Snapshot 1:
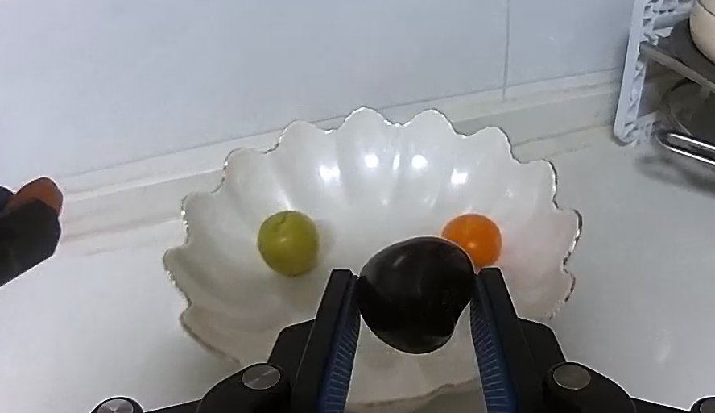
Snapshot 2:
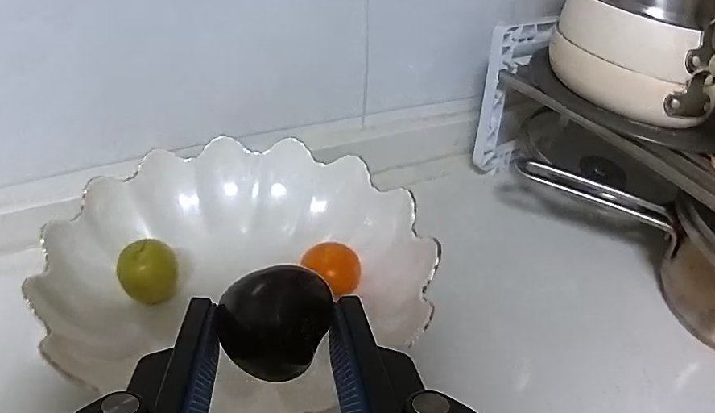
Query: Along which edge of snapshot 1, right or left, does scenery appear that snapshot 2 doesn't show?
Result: Left.
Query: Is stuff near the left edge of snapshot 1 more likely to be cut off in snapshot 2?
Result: Yes.
